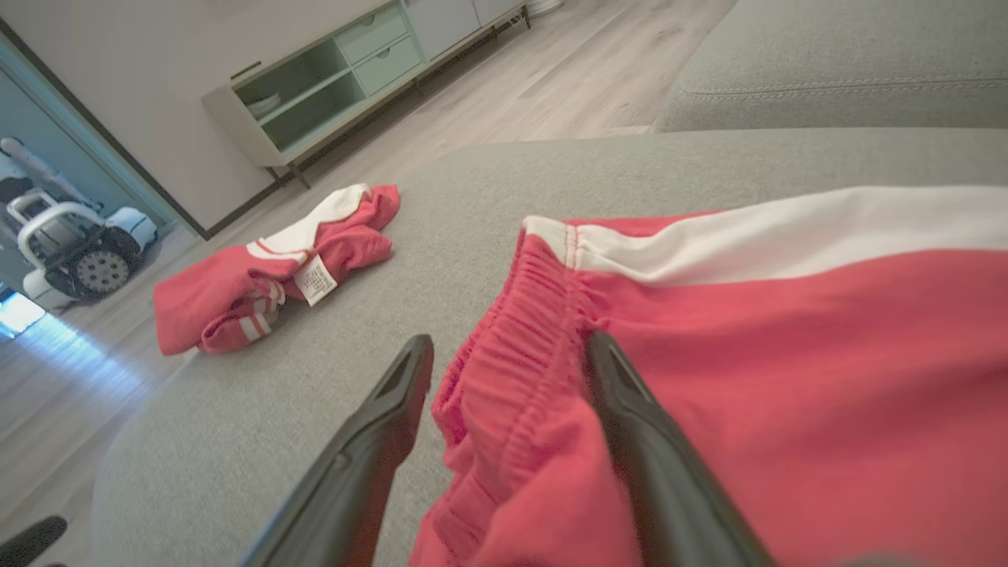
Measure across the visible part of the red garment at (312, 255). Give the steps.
Actual size ≈ 21.9 cm
Edge pixels: (157, 338), (399, 210)
Size in the image = √((399 - 157)² + (338 - 210)²) = 274 px
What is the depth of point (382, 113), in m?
2.30
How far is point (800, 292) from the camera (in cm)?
10.9
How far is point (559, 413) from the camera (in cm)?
8.3
